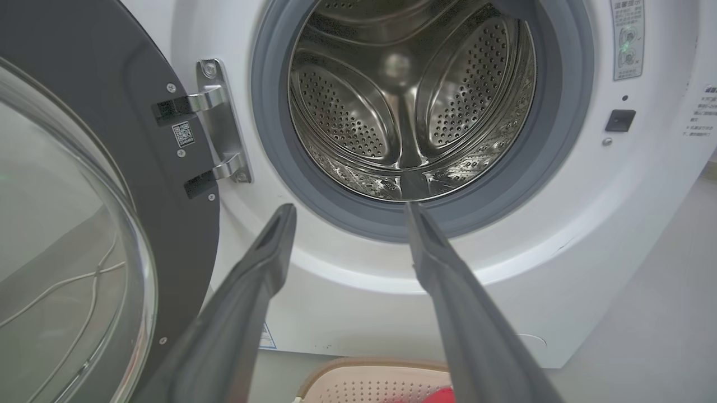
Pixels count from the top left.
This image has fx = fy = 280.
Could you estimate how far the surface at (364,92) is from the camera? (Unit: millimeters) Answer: I'd estimate 646 mm.
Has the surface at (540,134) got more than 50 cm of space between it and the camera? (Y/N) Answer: N
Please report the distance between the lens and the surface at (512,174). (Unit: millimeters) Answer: Its depth is about 330 mm.
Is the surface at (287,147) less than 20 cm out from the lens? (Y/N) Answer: N
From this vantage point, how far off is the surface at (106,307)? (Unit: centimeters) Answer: I'd say 23.7 cm.
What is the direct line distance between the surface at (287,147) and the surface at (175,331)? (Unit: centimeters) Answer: About 22.9 cm.
